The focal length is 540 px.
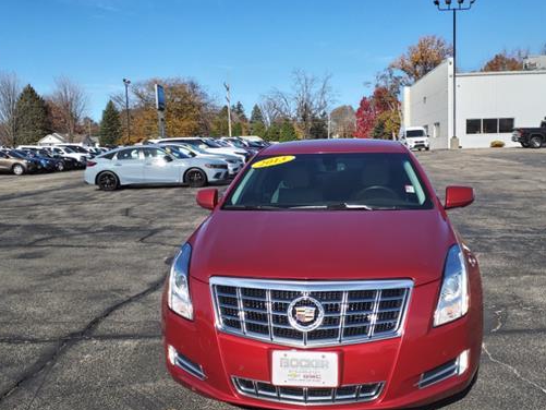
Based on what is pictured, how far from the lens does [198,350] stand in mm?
2849

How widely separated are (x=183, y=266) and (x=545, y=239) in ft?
20.9

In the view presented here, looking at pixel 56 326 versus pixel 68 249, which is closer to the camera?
pixel 56 326

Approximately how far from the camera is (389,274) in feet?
9.03

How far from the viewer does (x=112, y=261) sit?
717 centimetres

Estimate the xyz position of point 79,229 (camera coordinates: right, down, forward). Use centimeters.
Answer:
(-357, 45, 994)

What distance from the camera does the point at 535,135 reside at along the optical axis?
37.3 m

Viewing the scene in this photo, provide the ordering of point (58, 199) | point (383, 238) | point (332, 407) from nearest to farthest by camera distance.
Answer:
point (332, 407) < point (383, 238) < point (58, 199)

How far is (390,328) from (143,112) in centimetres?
7294

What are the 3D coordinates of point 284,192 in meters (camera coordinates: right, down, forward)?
(0.09, -0.10, 4.23)

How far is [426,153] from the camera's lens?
38.0m

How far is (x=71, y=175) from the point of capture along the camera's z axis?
3001cm

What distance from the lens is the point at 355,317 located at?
2667 mm

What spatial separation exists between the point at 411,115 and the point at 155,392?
6413 cm

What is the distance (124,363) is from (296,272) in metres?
1.78

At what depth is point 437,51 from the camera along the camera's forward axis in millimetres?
71503

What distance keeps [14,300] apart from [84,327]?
1362mm

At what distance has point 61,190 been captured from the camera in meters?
19.0

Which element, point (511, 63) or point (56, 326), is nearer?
point (56, 326)

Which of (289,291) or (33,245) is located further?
(33,245)

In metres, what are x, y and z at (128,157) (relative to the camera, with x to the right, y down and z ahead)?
(-4.79, -1.56, 17.92)

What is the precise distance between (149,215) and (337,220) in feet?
27.8

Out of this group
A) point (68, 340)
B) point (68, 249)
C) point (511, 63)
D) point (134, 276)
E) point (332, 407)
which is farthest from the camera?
point (511, 63)
